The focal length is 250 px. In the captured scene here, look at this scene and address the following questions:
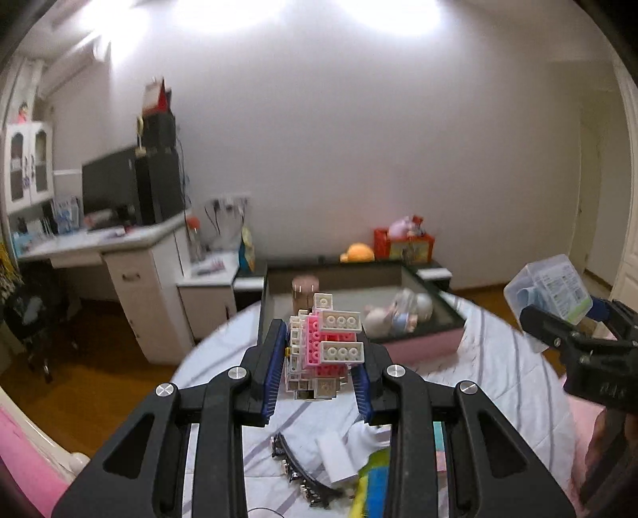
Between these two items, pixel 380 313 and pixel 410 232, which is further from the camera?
pixel 410 232

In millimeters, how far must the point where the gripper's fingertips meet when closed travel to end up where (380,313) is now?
214

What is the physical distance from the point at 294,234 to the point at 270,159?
0.455m

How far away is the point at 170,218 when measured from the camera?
110.5 centimetres

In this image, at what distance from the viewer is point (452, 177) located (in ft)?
4.487

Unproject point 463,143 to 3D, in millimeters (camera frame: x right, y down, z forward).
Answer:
(1014, -799, 1280)

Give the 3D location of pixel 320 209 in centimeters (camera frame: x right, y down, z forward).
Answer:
(4.2, -30.0, 138.4)

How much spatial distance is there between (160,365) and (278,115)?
1.523m

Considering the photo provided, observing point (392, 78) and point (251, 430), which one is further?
point (392, 78)

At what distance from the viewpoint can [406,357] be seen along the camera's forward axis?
0.282m

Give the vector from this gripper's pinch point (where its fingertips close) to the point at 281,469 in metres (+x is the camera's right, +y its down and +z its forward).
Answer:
(-0.029, 0.153, 0.032)

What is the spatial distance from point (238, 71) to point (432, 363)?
5.052 feet

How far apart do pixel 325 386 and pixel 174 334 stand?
118.5 cm

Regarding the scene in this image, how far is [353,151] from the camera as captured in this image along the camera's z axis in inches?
50.11

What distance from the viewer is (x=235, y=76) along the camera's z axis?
1.040 meters

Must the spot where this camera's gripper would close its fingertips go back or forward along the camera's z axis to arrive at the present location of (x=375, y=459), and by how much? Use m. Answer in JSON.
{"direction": "forward", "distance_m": 0.021}

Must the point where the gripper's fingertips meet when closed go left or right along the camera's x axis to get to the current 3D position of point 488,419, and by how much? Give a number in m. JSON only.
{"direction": "right", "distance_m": 0.051}

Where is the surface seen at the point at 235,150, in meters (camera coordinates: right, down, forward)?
(-0.431, -0.616, 1.212)

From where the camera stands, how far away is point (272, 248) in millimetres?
1444

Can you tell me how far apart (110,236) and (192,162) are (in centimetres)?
61.9

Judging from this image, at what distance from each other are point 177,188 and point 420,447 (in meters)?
1.421

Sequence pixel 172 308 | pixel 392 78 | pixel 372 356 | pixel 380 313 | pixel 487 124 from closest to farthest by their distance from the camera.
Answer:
pixel 372 356, pixel 380 313, pixel 172 308, pixel 392 78, pixel 487 124

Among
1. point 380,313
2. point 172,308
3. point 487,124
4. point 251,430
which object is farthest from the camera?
point 487,124

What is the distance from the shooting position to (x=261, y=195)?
1.323 metres

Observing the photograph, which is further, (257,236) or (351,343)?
(257,236)

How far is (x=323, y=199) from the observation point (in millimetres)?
1362

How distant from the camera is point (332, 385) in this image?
0.092 meters
